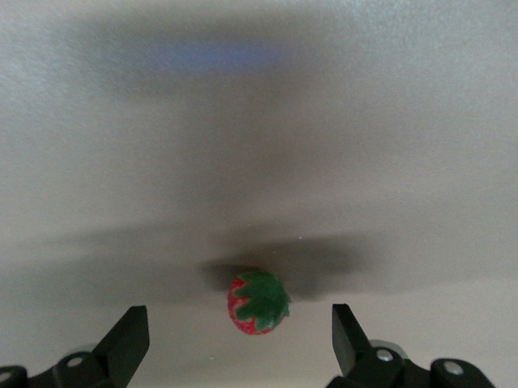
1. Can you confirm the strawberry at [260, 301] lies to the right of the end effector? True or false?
True.
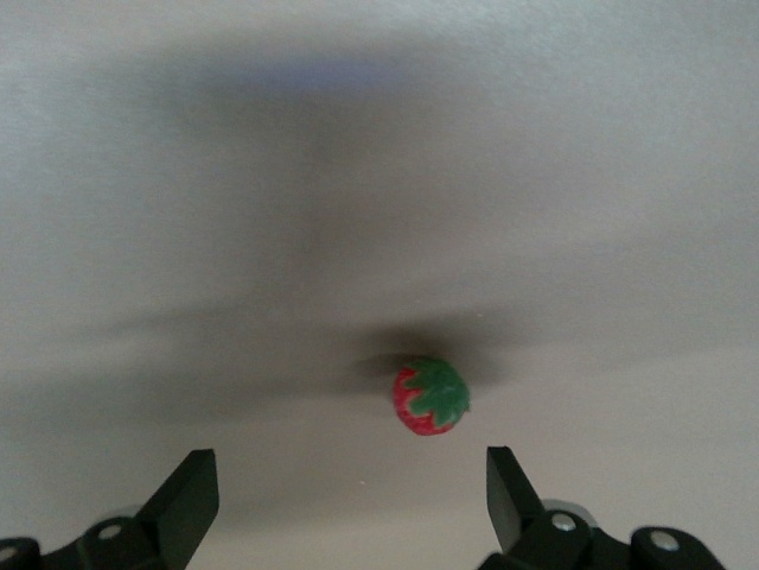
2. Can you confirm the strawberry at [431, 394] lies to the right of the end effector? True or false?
True.
